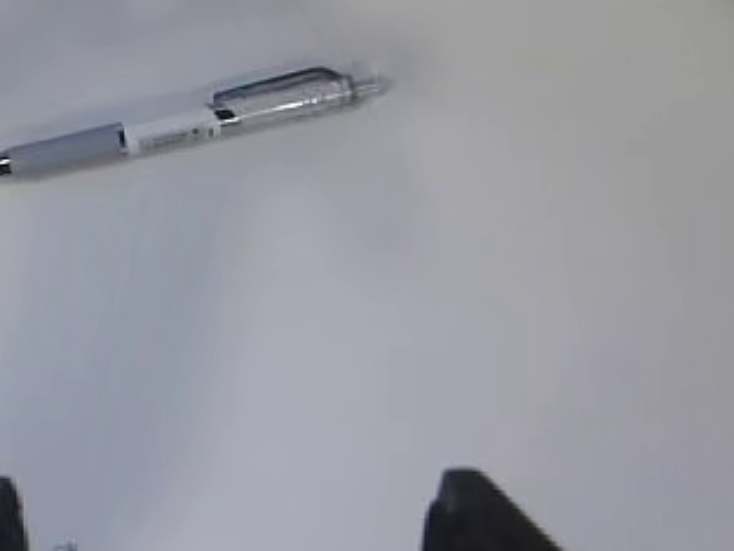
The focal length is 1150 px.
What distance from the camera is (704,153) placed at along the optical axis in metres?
0.437

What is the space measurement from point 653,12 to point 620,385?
0.451 ft

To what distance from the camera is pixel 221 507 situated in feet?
1.275

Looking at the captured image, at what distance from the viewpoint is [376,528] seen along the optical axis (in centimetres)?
39.8

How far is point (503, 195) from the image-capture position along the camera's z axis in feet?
1.379

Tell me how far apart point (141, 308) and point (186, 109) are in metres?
0.072

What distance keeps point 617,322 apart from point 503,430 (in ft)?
0.188

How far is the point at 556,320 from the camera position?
41.9 cm

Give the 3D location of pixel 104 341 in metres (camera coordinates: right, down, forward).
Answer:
(-0.090, 0.023, 0.386)

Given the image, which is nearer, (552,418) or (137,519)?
(137,519)

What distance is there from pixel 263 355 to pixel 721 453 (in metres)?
0.165

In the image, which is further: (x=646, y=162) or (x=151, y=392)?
(x=646, y=162)

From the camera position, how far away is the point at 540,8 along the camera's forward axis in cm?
43.1

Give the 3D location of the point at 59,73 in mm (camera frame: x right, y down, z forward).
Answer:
(-107, -71, 392)

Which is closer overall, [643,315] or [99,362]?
[99,362]

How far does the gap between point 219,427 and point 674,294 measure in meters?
0.170

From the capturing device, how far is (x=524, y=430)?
413 millimetres

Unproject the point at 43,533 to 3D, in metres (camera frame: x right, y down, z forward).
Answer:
(-0.108, 0.086, 0.376)

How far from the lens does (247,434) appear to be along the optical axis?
39.3 centimetres

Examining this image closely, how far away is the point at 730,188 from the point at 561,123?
0.066 meters

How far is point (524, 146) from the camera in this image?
0.424 m
